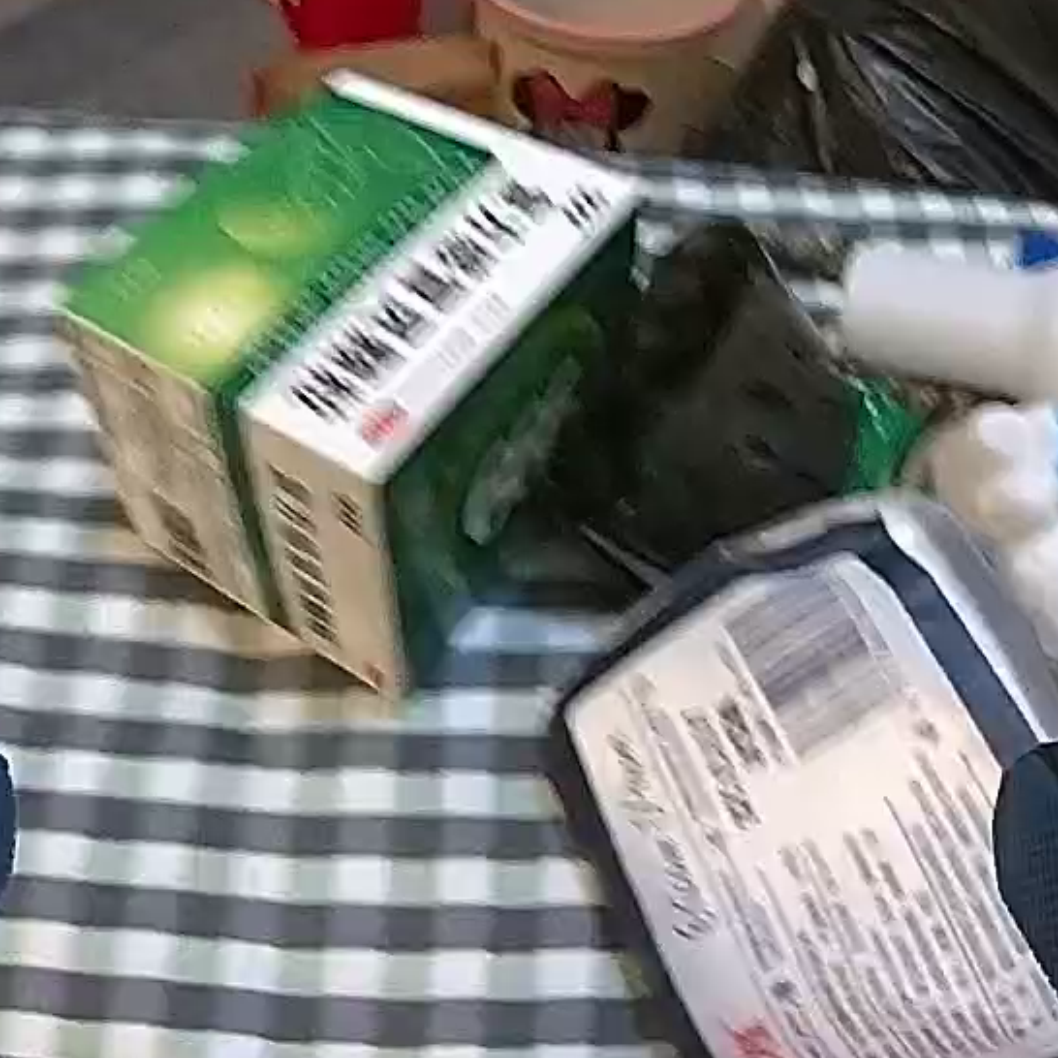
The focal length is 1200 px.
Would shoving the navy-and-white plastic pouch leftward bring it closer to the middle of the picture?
yes
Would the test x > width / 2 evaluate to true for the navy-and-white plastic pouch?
yes
